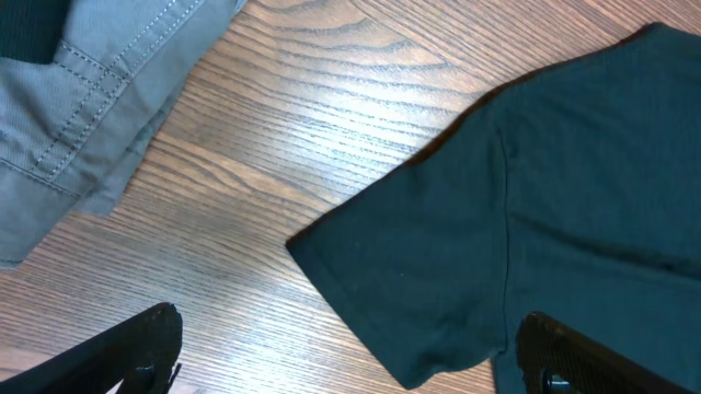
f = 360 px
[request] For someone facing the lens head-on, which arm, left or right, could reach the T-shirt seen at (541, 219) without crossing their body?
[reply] left
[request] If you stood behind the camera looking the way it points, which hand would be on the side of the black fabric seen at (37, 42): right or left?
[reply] left
